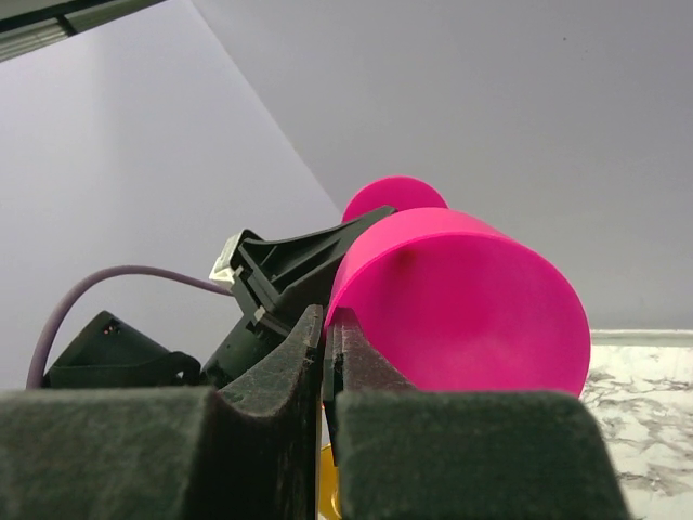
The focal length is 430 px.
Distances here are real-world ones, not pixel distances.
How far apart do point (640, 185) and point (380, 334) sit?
1.887ft

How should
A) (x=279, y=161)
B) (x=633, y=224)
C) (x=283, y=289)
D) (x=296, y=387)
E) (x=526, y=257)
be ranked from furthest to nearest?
1. (x=279, y=161)
2. (x=633, y=224)
3. (x=283, y=289)
4. (x=526, y=257)
5. (x=296, y=387)

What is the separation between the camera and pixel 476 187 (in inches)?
29.24

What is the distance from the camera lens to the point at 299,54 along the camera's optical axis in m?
0.782

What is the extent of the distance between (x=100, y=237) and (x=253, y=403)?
735 millimetres

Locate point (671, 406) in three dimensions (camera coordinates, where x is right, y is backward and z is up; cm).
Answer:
(45.0, -58.6, -20.1)

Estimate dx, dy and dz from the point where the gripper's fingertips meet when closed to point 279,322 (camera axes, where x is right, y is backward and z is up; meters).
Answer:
(-0.030, -0.082, -0.014)

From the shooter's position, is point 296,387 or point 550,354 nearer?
point 296,387

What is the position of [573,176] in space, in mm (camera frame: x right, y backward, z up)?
(334, -629, 128)

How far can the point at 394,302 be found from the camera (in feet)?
0.613

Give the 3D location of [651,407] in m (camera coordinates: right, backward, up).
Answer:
(0.432, -0.601, -0.208)

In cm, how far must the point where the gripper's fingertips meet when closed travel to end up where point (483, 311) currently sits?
6.7

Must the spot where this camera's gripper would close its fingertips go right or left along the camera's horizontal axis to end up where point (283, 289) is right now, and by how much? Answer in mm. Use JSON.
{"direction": "left", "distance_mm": 30}

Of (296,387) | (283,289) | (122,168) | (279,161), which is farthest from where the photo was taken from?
(279,161)

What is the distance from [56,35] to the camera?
7.702ft

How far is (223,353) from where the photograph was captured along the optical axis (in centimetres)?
26.5

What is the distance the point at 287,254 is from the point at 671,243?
0.604 metres

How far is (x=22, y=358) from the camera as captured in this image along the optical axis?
1.994 ft

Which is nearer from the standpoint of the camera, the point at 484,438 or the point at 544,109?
the point at 484,438

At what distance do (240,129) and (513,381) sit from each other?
829mm

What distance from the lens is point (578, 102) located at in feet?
1.843

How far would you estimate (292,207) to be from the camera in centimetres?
92.1

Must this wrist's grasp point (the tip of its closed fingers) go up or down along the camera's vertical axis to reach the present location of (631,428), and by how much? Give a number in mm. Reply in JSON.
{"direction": "down", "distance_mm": 216}

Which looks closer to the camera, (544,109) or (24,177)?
(544,109)

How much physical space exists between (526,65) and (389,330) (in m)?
0.535

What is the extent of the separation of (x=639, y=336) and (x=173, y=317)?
79.9 centimetres

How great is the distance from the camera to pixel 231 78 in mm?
873
